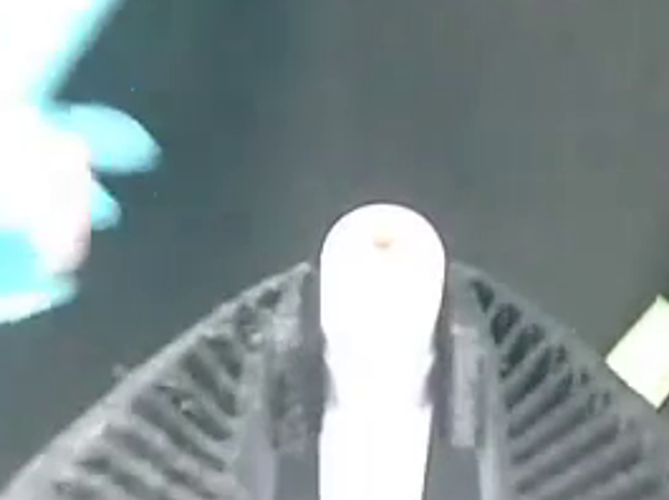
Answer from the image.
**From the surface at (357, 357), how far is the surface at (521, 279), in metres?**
It comes to 0.149 metres.

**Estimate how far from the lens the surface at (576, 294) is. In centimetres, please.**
27.2 centimetres.

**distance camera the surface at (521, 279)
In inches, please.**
It's about 10.7 inches away.

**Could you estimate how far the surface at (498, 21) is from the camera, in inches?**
It's 10.4 inches away.

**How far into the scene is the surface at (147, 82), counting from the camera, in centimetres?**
Close to 26.6 centimetres.

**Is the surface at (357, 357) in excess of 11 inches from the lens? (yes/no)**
No.

